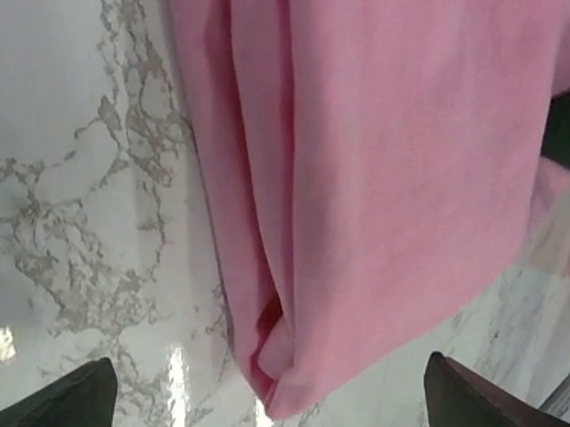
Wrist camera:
For the pink cloth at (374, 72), what's the left/right correction for the gripper? Tell me briefly.
2.9 cm to the right, approximately.

How far forward must the end effector still travel before its fingertips draw level with the pink cloth? Tell me briefly.
6.4 cm from the fingertips.

